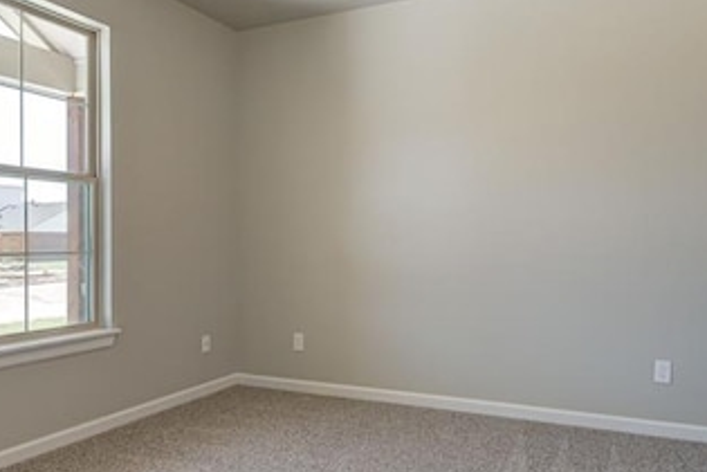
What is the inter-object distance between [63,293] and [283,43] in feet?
7.36

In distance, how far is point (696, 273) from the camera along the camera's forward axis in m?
3.05

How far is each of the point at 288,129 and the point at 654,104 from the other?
240cm

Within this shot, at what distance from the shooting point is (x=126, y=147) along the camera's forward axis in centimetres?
352

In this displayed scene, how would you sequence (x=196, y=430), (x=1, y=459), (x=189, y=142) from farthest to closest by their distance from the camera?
(x=189, y=142)
(x=196, y=430)
(x=1, y=459)

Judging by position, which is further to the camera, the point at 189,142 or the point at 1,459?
the point at 189,142

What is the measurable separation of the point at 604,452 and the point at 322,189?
241 centimetres

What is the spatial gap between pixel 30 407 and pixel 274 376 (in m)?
1.68

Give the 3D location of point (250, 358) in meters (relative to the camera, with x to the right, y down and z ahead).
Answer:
(-0.76, 0.92, 4.39)

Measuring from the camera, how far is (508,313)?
352 cm

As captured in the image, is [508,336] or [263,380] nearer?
[508,336]

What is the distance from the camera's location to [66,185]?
3.31 meters

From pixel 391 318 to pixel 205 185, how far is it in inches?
62.9

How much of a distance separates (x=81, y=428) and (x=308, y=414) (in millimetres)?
1266

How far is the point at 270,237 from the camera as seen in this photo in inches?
170

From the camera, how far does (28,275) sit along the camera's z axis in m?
3.11

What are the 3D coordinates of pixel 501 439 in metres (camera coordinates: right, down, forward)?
(0.82, 1.11, 3.12)

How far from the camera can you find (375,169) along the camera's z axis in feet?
12.9

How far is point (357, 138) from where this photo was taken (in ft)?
13.1

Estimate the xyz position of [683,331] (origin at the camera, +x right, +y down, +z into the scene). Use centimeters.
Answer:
(181, 52, 308)

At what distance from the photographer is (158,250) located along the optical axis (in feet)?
12.3

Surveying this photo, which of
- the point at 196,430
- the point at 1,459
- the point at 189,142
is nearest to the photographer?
the point at 1,459
